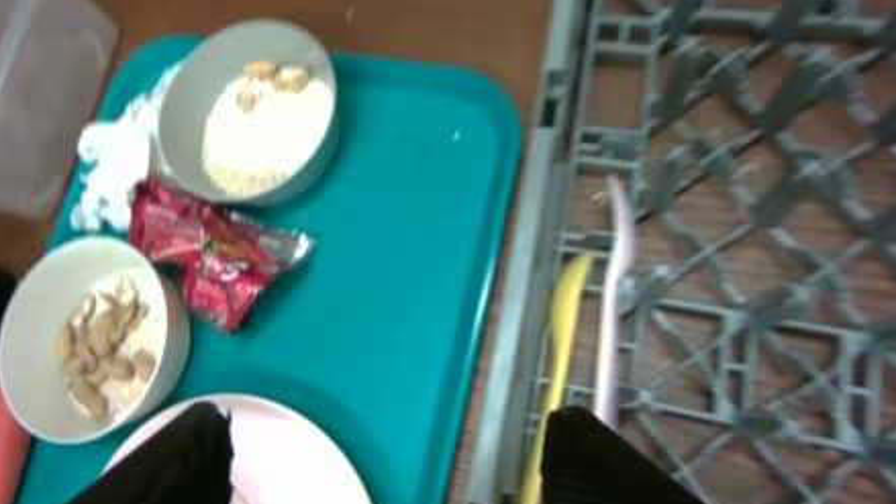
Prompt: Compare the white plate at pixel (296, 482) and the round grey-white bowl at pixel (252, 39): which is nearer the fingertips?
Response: white plate

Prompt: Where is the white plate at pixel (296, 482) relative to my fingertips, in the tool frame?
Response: left 4.9 cm / down 22.4 cm / forward 19.4 cm

